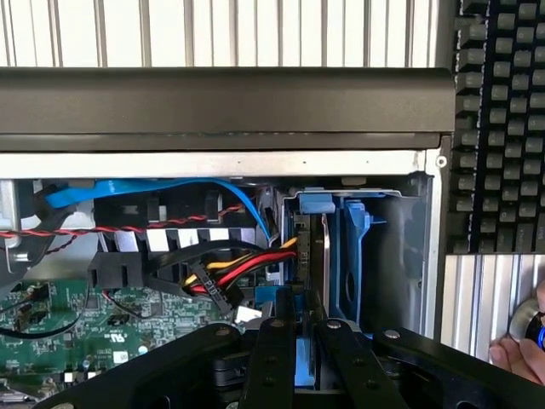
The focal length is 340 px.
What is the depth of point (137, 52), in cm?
30.8
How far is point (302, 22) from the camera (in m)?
0.31
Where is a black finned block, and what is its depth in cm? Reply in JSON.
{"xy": [112, 270], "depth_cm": 22.7}
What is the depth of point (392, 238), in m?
0.20
